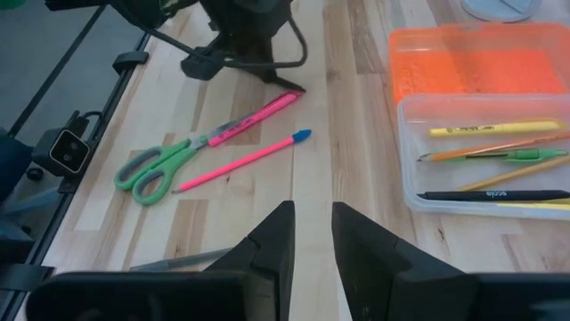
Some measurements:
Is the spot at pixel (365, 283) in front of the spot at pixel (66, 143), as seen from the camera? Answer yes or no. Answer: Yes
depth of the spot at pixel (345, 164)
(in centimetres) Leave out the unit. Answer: 33.4
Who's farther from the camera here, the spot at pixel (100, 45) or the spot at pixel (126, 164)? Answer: spot at pixel (100, 45)
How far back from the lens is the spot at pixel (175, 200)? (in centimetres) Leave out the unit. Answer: 33.9
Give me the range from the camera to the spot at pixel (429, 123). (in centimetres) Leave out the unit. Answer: 34.5
